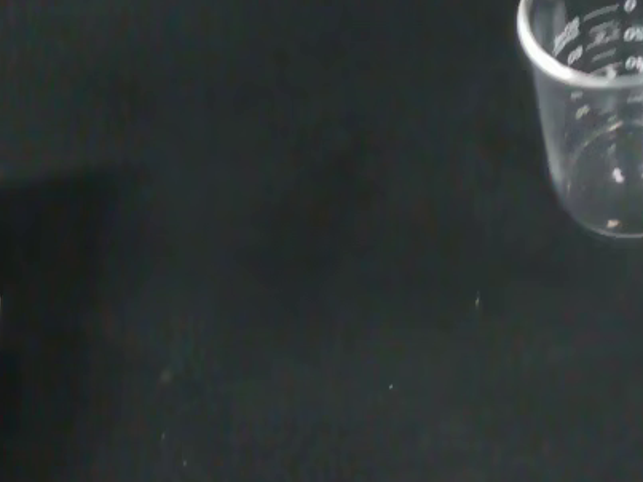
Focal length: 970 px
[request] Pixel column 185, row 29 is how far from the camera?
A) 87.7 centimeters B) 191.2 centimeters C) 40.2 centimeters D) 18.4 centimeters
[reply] C)
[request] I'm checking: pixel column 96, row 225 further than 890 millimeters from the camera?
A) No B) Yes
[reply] A)
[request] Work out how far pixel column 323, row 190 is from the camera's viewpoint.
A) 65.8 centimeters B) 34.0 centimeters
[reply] B)
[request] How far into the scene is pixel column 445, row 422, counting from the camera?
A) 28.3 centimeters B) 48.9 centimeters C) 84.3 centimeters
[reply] A)
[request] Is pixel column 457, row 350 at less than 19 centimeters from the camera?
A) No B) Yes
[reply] A)
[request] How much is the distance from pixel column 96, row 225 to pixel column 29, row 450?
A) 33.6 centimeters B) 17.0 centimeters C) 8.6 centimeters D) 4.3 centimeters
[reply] C)
